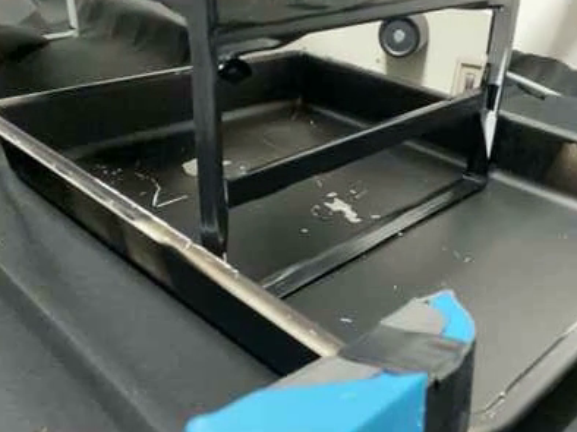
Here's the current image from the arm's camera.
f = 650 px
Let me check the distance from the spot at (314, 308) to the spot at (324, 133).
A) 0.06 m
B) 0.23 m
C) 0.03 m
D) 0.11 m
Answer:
B)
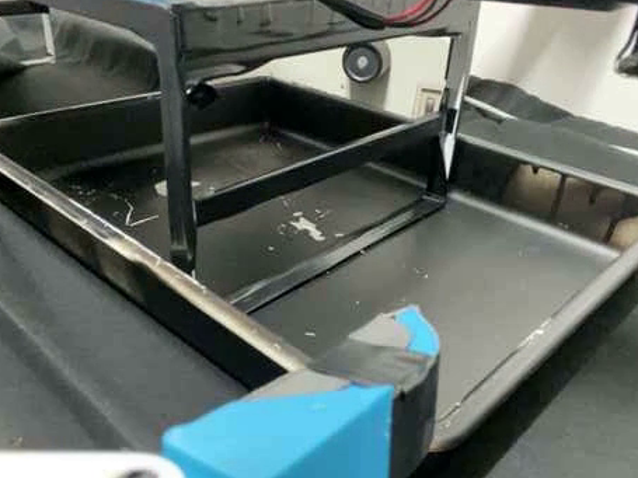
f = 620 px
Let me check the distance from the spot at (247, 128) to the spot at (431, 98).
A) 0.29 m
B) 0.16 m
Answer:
B)
